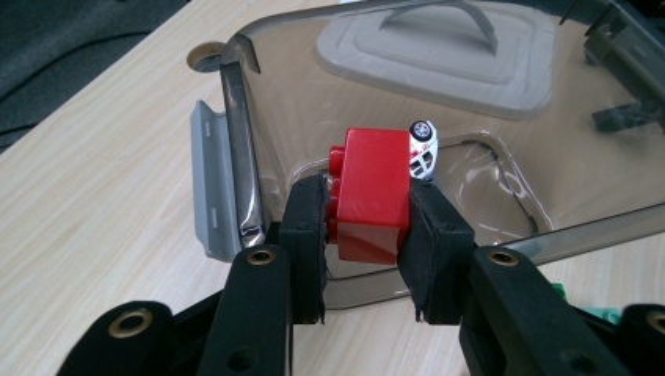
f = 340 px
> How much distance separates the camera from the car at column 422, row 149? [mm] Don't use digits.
two hundred fifty-four millimetres
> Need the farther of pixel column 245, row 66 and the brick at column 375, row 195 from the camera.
pixel column 245, row 66
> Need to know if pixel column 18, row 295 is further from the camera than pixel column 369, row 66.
no
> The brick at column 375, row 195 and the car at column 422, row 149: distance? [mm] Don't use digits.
one hundred seventy-one millimetres
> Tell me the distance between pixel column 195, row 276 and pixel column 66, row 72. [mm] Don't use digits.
one thousand four hundred thirteen millimetres
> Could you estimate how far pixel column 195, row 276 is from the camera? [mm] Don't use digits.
two hundred fifty millimetres
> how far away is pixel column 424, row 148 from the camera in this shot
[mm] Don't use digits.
two hundred fifty-five millimetres
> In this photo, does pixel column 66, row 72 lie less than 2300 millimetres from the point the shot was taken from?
yes
